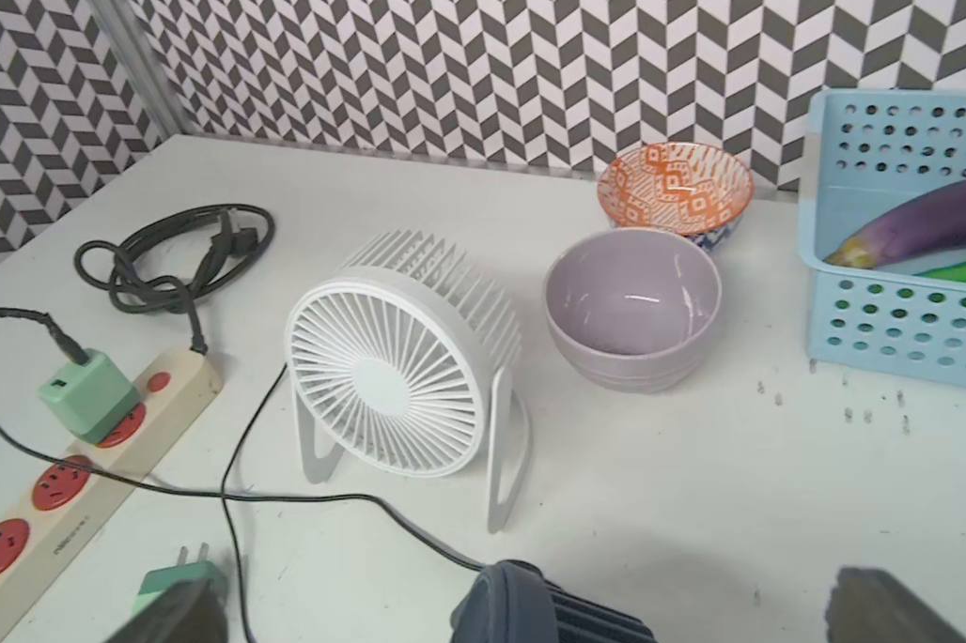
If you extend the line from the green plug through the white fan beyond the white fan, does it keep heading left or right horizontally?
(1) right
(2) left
(1)
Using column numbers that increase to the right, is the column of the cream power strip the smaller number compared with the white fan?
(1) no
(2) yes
(2)
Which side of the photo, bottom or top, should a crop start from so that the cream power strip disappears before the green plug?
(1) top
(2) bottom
(2)
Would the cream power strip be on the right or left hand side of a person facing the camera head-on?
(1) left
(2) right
(2)
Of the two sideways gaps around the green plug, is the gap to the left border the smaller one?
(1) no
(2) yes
(2)
